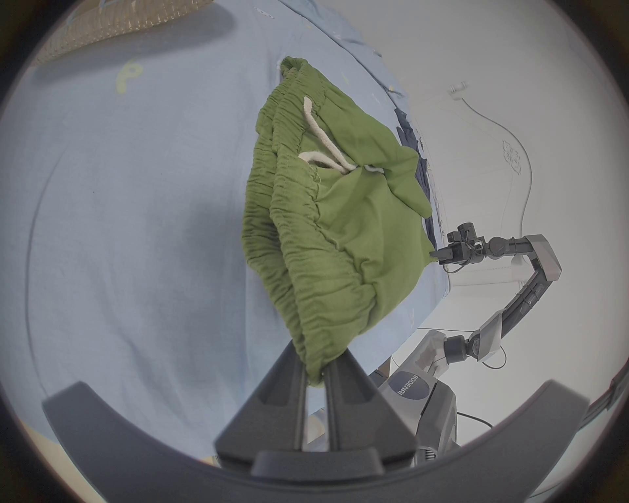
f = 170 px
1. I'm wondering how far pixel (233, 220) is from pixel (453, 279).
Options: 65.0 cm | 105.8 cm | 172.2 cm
105.8 cm
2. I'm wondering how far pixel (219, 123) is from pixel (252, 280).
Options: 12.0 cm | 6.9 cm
12.0 cm
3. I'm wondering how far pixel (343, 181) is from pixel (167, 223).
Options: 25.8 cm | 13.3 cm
13.3 cm
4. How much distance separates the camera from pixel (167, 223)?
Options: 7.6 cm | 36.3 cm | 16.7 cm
7.6 cm
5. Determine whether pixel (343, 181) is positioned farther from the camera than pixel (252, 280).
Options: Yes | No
Yes
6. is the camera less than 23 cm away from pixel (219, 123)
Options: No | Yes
Yes
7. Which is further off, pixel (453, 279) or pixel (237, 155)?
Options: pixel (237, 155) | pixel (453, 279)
pixel (453, 279)
